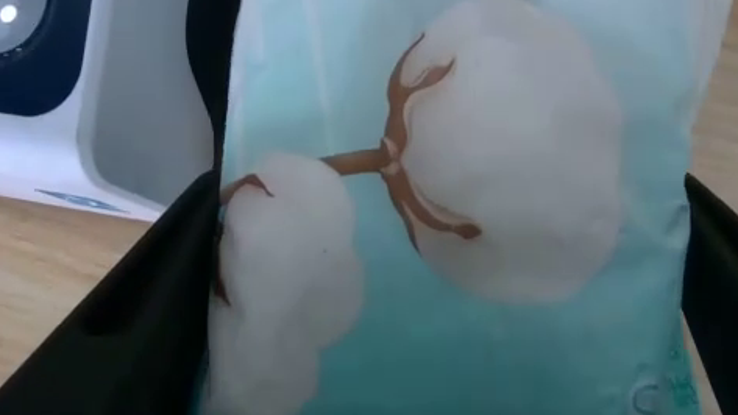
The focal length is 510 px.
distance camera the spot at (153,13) Depth: 5 inches.
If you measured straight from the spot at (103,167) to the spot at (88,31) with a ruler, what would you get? Best guess: 1 inch.
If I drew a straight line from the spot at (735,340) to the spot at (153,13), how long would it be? It's about 5 inches.
